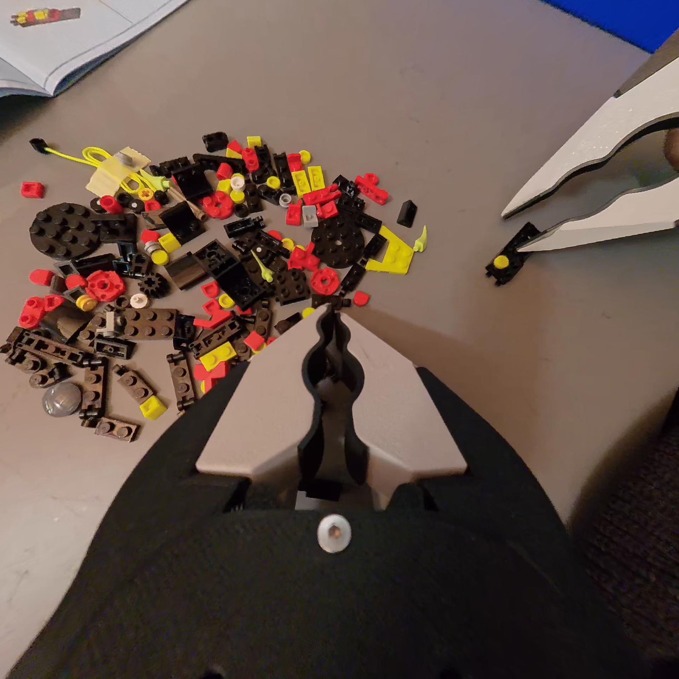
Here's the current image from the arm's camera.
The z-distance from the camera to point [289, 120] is 185 mm.
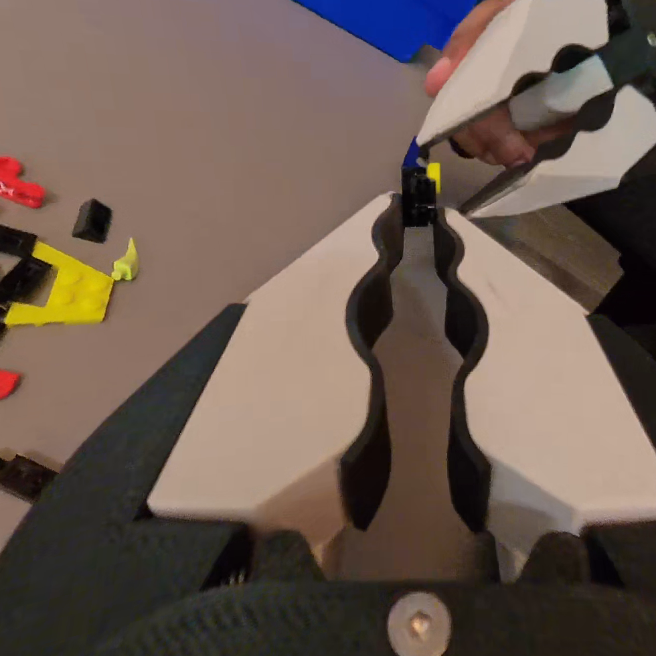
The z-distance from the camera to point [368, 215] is 121 mm.
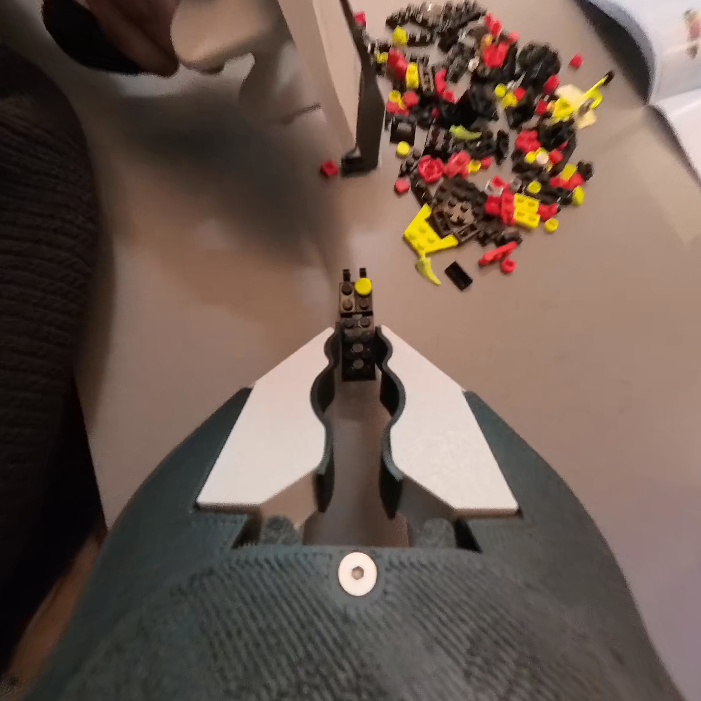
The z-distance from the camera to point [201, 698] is 38 mm.
